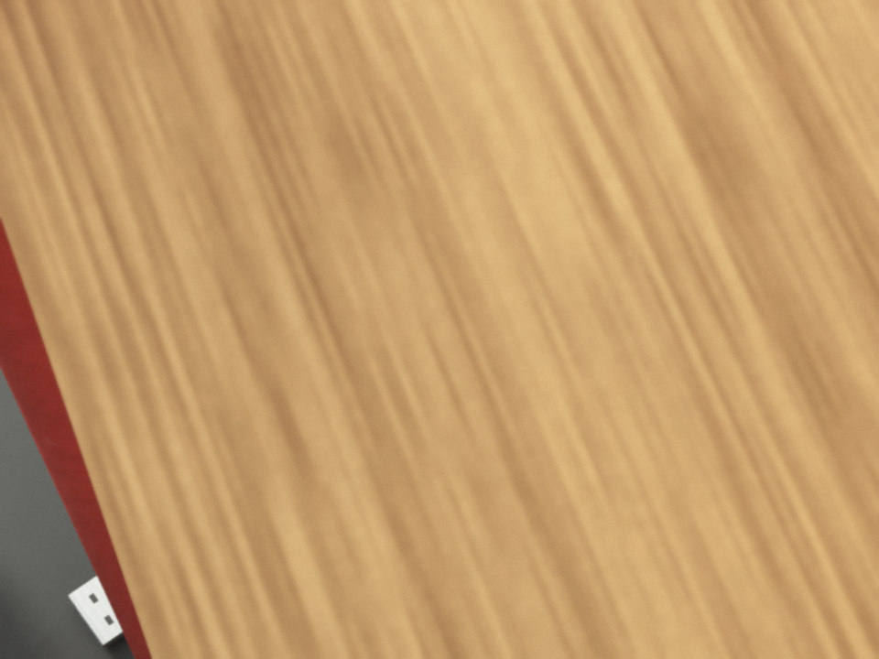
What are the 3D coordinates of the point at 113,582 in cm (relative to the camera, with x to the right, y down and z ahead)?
(-5.6, 4.3, 41.5)

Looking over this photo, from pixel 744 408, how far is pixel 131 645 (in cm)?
24.9

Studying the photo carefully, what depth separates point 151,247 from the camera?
0.24 meters

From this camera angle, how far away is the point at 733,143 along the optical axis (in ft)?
0.80

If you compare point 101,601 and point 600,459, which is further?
point 101,601

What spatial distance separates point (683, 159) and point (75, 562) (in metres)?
0.33

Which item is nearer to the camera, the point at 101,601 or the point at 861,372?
the point at 861,372

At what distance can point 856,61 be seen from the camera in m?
0.25

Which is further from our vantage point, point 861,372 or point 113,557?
point 113,557

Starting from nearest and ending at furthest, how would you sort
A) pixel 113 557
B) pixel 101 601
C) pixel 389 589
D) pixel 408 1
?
pixel 389 589, pixel 408 1, pixel 113 557, pixel 101 601

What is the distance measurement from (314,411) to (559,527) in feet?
0.09

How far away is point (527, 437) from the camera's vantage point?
23.0 cm

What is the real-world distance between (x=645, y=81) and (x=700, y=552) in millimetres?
50

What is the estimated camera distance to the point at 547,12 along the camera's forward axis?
0.816ft

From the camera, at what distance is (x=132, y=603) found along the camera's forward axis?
424 millimetres

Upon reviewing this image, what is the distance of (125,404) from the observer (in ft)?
0.76

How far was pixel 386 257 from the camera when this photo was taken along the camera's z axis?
0.24m

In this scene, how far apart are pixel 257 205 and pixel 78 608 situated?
0.31 meters

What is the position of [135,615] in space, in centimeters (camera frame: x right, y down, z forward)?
(-5.4, 5.1, 43.1)

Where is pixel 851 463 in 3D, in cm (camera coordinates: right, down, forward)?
(3.9, 1.3, 22.9)

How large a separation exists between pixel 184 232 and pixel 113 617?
1.005ft

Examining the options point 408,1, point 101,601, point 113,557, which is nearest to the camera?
point 408,1

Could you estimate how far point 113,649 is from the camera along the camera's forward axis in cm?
53.7
